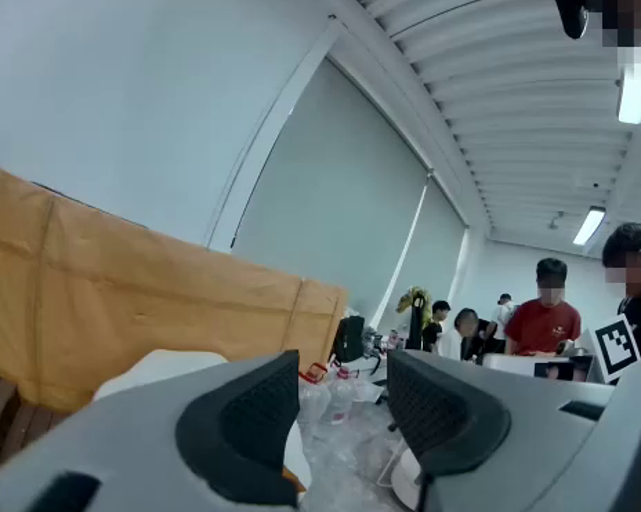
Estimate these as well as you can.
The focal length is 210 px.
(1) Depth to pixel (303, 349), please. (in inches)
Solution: 50.8
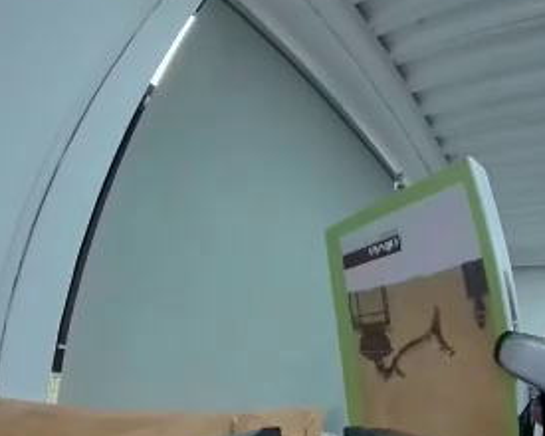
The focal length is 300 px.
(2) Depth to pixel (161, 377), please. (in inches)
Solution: 29.5
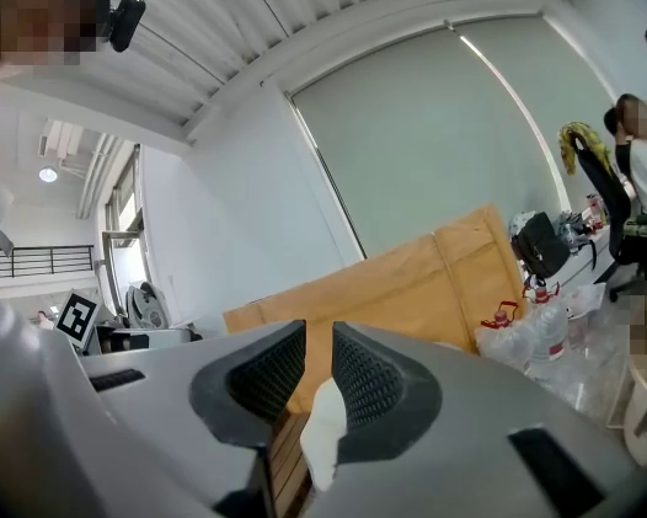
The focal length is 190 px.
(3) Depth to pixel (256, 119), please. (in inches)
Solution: 49.2
